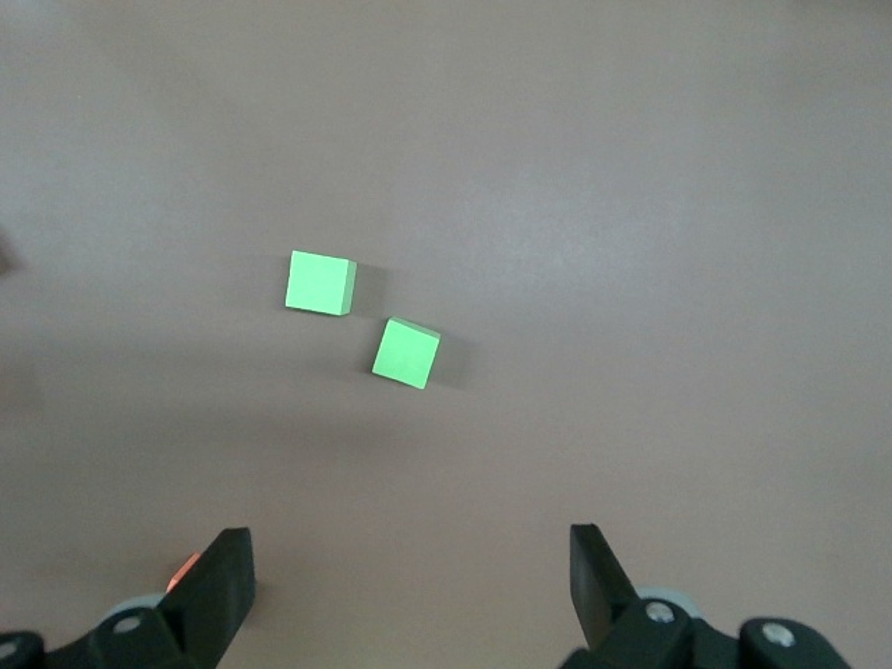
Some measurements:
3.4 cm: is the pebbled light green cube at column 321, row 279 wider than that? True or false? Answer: True.
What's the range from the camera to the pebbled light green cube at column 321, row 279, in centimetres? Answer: 57.5
